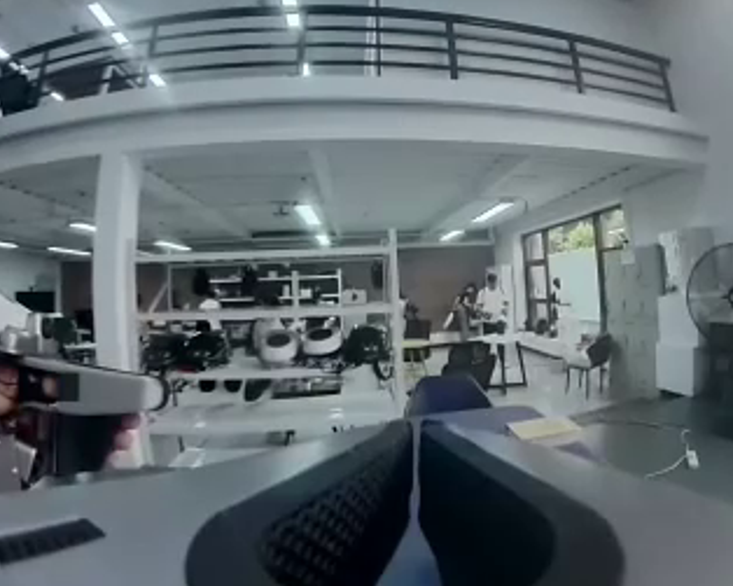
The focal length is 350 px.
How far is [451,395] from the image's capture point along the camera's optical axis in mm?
1748

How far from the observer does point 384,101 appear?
228.1 cm

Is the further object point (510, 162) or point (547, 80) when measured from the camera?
point (510, 162)

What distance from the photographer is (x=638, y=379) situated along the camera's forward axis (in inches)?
132.49

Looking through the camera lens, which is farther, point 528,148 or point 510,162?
point 510,162

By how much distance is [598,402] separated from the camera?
3628mm

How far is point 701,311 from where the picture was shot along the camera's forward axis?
2502 millimetres

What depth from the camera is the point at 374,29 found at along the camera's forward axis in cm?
250.6

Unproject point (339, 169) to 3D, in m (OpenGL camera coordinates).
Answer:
(-0.315, 1.342, -3.698)

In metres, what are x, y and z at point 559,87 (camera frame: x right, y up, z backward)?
(1.791, 1.927, -2.646)

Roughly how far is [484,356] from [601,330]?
364.3 cm

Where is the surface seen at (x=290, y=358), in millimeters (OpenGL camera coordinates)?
(-550, -475, -2567)

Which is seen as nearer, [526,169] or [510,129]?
[510,129]

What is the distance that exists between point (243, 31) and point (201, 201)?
8.053 ft

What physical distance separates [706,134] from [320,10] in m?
4.055

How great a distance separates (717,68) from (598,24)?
4.697 feet

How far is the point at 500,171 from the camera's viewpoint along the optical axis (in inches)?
135.74

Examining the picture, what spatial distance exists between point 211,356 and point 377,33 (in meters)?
2.941

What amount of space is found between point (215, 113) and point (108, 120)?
0.890 m

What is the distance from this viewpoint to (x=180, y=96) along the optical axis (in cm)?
217.1

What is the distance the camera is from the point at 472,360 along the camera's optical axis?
2524 mm
